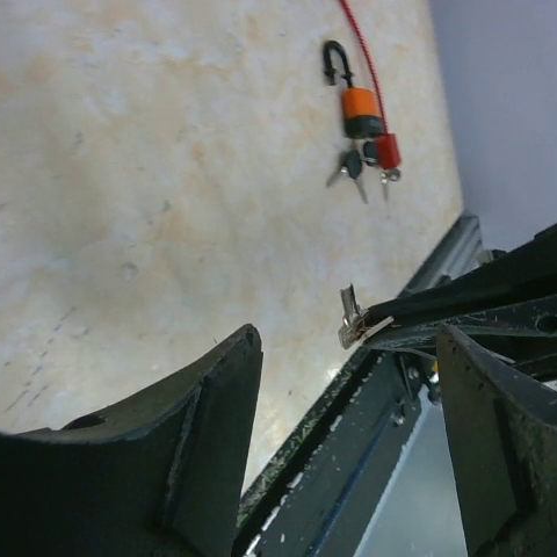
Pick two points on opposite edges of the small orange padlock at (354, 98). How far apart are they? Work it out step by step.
Real span ≈ 8.9 cm
Edge pixels: (334, 41), (368, 137)
Apparent span = √((368 - 334)² + (137 - 41)²) = 102 px
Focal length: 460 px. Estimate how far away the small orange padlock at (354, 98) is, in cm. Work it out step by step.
Depth = focal length × real span / apparent span = 460 × 8.9 / 102 = 40.1 cm
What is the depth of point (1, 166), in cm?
18.2
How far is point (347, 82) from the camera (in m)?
0.413
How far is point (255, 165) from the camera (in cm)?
31.4
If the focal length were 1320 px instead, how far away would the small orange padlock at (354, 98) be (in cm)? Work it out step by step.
Depth = focal length × real span / apparent span = 1320 × 8.9 / 102 = 115.2 cm
